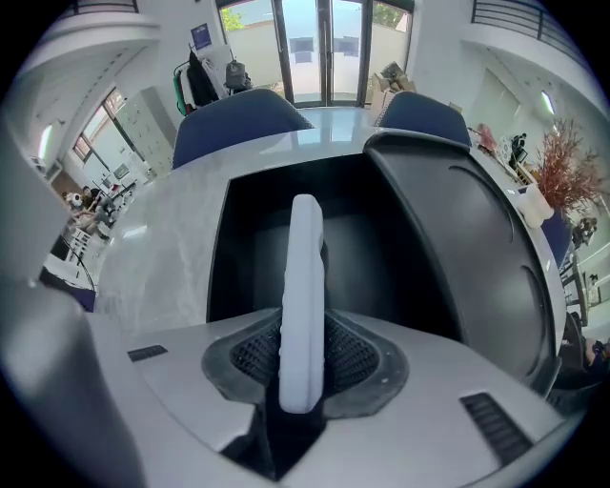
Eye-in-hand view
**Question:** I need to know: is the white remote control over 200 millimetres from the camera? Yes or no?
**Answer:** No

